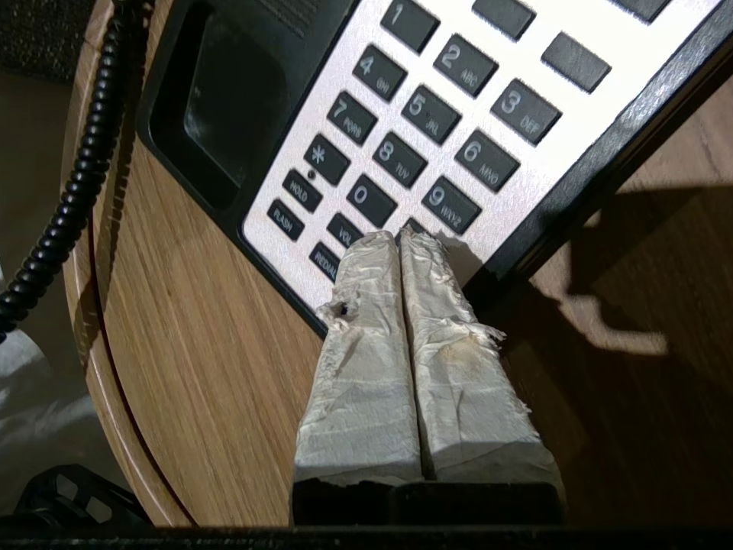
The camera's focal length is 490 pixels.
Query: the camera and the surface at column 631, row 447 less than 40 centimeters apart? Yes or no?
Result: Yes.
